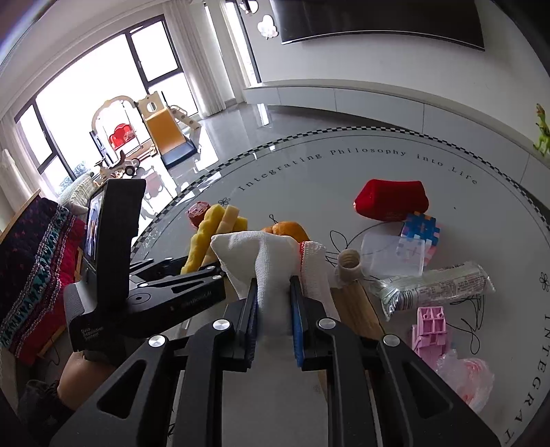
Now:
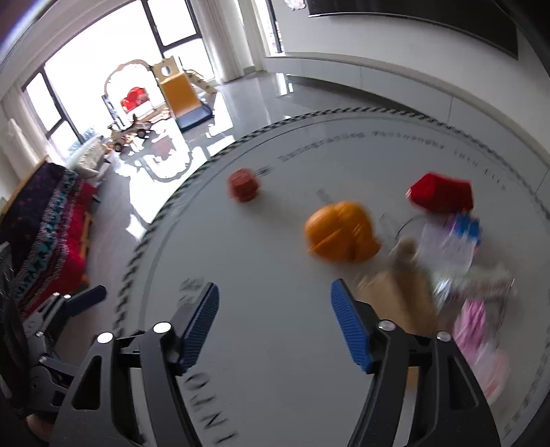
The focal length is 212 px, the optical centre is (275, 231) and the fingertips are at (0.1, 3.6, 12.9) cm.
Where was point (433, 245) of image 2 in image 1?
[383, 254]
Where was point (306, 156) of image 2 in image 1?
[266, 182]
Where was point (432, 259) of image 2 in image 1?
[382, 268]
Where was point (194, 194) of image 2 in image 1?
[164, 228]
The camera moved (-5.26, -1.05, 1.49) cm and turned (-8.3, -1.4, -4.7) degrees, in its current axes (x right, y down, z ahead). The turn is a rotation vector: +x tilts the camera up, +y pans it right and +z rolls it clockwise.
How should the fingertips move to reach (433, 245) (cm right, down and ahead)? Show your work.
Match in image 1: (383, 254)
Lens distortion: too large to triangulate
Estimated depth ≈ 18.5 cm
Right of the camera ≈ 17.4 cm
Down from the camera ≈ 1.5 cm
From the fingertips = (right, down, depth) - fingertips = (17.4, 1.5, 18.5) - (0.1, 3.6, 12.9) = (17.3, -2.1, 5.6) cm
Is that point where the fingertips would close? no
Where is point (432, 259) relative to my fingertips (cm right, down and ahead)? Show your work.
Match in image 1: (382, 268)
Lens distortion: too large to triangulate
Estimated depth ≈ 17.7 cm
Right of the camera ≈ 16.6 cm
Down from the camera ≈ 2.9 cm
From the fingertips = (right, down, depth) - fingertips = (16.6, 2.9, 17.7) - (0.1, 3.6, 12.9) = (16.5, -0.7, 4.8) cm
Is that point where the fingertips would close? no
